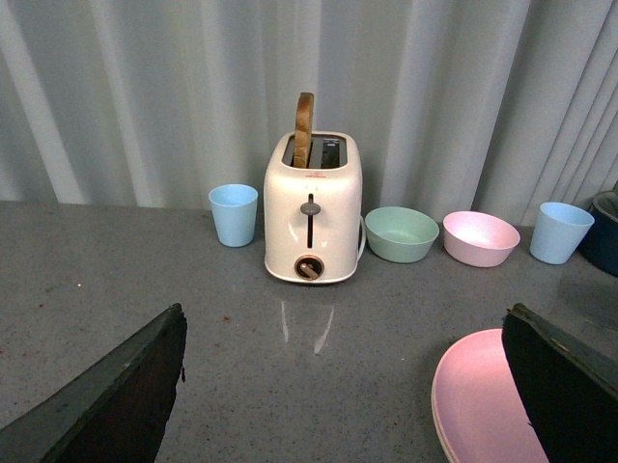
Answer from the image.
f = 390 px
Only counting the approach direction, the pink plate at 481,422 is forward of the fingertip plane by 15.8 cm.
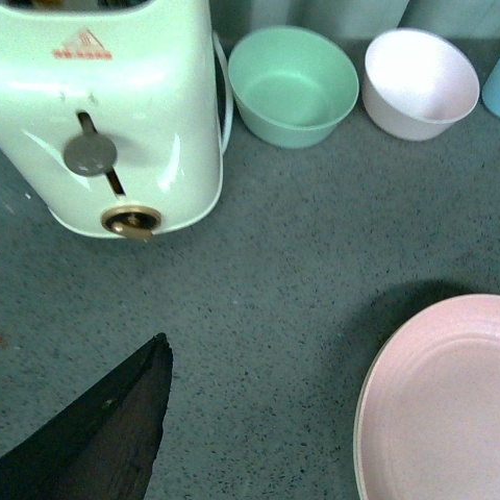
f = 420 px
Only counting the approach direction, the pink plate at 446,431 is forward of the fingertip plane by 12.9 cm.
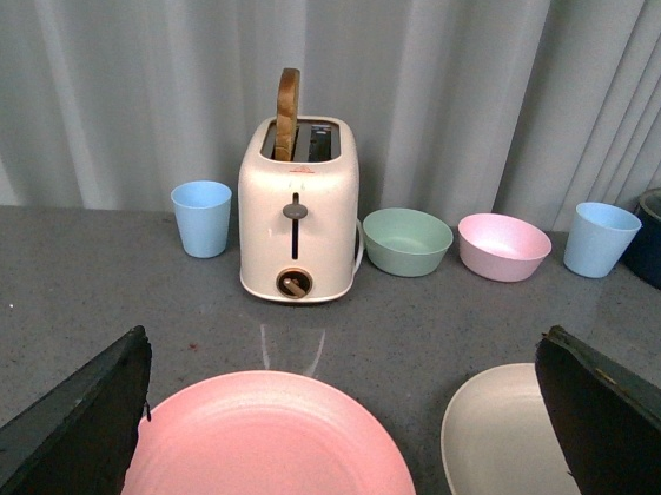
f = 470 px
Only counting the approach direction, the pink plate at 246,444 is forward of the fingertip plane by 18.5 cm.
